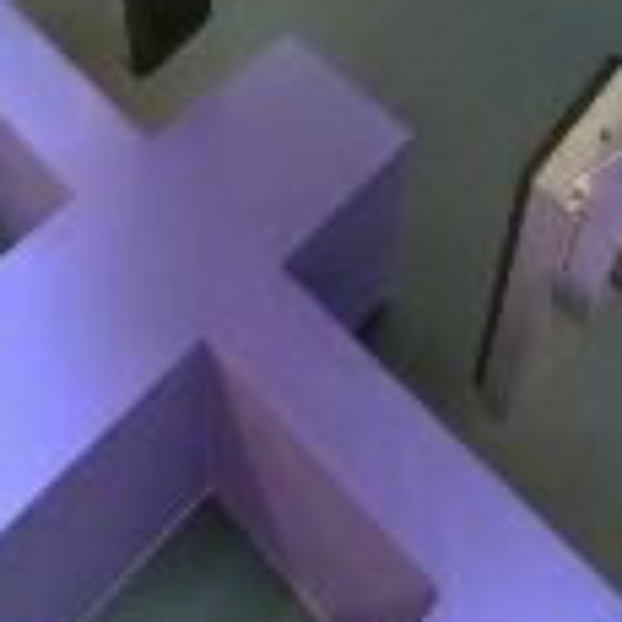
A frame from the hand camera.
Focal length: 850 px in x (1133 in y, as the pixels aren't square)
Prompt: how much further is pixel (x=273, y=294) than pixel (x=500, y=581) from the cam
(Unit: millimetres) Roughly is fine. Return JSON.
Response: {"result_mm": 21}

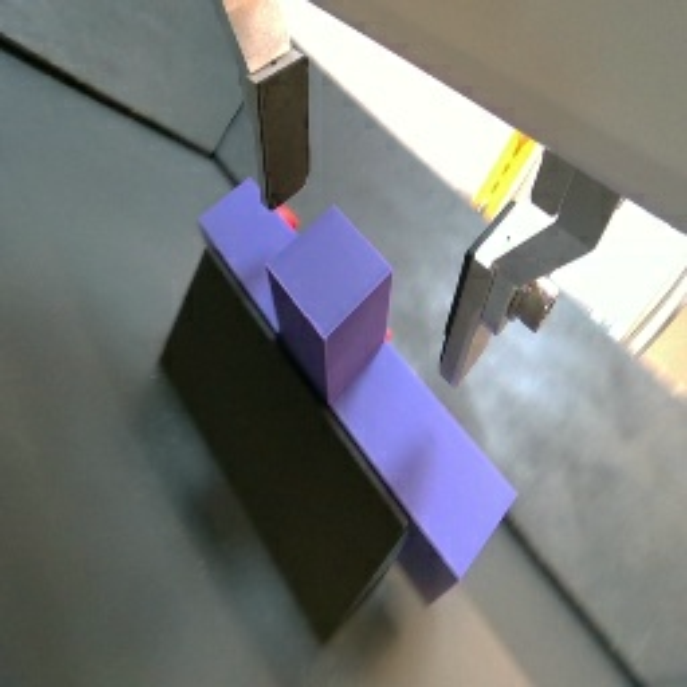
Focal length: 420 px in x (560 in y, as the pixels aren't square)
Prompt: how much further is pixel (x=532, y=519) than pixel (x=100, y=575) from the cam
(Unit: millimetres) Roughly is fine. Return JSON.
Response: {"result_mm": 216}

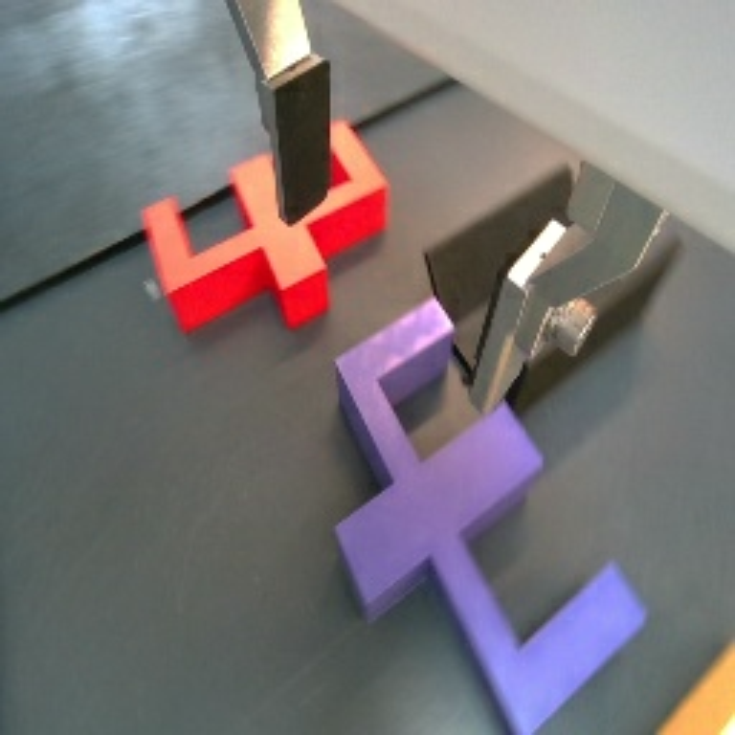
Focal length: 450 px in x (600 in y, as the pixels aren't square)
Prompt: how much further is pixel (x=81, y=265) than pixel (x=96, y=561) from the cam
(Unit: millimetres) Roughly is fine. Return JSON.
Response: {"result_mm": 93}

